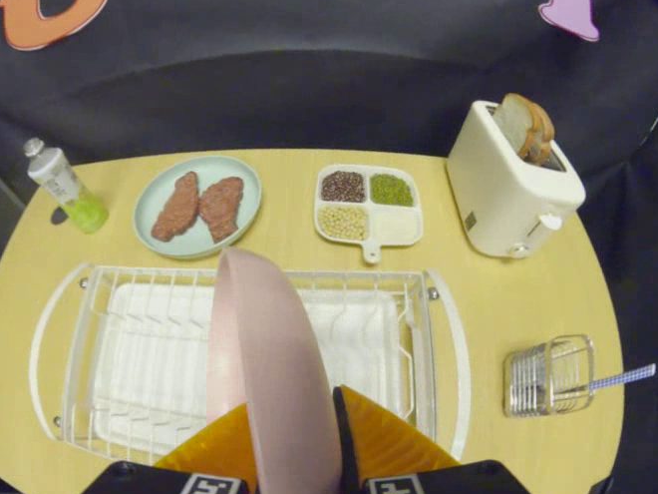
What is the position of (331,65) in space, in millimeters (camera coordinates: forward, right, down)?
(470, 9, -361)

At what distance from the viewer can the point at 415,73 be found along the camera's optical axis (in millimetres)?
484

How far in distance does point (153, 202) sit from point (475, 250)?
0.54m

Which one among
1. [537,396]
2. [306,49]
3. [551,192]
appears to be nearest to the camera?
[537,396]

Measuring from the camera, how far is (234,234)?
0.44 metres

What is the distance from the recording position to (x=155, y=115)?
518 mm

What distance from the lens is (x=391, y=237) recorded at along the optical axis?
0.46 meters

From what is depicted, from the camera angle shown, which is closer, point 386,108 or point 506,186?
point 506,186

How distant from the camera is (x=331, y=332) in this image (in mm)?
374

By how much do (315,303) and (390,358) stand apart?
0.397 feet

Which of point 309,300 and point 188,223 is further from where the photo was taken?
point 188,223

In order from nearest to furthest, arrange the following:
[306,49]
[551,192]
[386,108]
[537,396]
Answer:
[537,396] < [551,192] < [306,49] < [386,108]

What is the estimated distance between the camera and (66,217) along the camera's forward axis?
49.5 cm

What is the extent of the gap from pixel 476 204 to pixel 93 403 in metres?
0.63

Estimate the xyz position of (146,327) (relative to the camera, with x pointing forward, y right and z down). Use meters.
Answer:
(0.368, -0.245, 0.121)

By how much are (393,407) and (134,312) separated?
1.206 feet

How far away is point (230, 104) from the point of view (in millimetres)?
525

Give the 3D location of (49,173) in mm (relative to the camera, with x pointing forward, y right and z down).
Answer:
(311, -392, -132)

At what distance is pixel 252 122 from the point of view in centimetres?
56.9

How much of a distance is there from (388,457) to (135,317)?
16.24 inches

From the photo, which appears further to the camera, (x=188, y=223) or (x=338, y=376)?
(x=188, y=223)

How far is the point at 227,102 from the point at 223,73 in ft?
0.23

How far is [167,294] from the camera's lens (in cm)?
39.6
